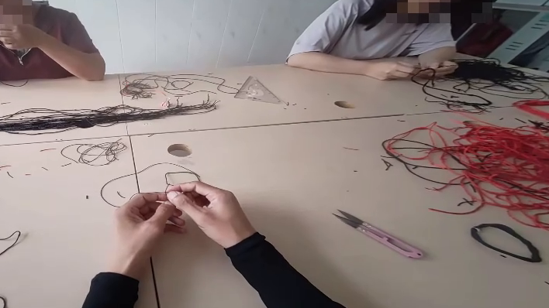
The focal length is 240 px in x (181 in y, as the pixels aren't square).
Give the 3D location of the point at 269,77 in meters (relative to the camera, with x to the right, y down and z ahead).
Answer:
(-0.018, -0.347, 0.948)

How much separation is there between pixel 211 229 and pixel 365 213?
0.274m

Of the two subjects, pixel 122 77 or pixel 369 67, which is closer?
pixel 122 77

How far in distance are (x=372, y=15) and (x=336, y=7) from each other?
11.8 centimetres

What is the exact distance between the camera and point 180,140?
0.528 meters

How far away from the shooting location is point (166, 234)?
1.029 feet

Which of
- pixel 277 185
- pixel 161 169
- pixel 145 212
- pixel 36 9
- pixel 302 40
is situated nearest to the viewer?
pixel 145 212

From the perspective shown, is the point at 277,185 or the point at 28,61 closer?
the point at 277,185

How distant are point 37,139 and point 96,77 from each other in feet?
1.401

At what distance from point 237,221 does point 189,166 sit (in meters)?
0.204

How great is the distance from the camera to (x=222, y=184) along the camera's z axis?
17.58 inches

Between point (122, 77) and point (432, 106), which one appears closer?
point (122, 77)

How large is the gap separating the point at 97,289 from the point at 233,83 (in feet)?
2.723

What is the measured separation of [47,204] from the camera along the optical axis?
0.283 metres

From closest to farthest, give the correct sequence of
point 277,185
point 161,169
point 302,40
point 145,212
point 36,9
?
point 145,212 → point 161,169 → point 277,185 → point 36,9 → point 302,40

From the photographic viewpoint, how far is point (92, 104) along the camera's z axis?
0.555 metres

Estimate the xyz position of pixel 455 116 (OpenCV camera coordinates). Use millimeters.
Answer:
(396, -122, 897)

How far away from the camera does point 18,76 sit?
0.571 m

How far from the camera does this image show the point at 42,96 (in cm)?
53.6

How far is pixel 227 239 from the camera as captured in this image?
29.5cm

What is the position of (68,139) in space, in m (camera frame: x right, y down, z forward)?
(-0.425, -0.047, 0.422)

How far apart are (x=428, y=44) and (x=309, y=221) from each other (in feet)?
3.875

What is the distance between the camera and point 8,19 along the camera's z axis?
1.388 ft
